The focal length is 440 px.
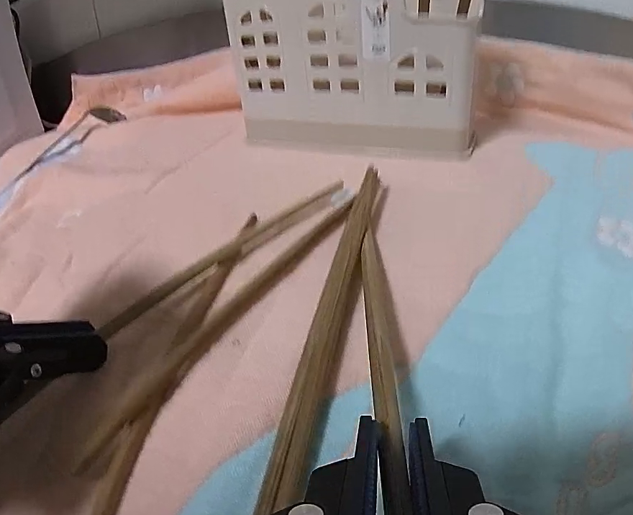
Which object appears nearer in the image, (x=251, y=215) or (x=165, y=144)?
(x=251, y=215)

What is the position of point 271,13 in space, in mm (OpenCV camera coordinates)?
(-39, -181, 292)

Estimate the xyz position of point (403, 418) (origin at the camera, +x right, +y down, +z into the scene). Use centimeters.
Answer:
(3.1, 5.8, 15.1)

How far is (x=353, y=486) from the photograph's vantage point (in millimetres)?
82

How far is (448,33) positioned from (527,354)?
212mm

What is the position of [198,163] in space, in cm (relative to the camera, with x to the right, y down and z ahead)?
(-9.9, -7.9, 35.6)

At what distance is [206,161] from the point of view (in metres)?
0.357

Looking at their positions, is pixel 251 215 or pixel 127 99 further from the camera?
pixel 127 99

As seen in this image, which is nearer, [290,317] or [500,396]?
[500,396]

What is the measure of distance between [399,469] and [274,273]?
0.131 m

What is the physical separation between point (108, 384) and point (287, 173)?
19.4 cm

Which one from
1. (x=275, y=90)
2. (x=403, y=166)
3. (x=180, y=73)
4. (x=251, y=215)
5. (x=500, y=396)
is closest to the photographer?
(x=500, y=396)

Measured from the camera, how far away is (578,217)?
0.238m

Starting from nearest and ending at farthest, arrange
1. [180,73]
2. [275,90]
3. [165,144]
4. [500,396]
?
[500,396], [275,90], [165,144], [180,73]

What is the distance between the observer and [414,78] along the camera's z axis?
0.284m

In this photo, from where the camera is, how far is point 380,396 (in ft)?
0.476

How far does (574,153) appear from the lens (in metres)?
0.310

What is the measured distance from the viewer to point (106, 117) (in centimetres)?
46.8

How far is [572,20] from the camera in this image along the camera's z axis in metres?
0.309

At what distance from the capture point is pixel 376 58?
0.935 ft

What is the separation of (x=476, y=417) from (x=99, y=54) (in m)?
0.628

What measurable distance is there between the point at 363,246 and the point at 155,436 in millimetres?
137

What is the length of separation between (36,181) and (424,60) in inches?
14.77
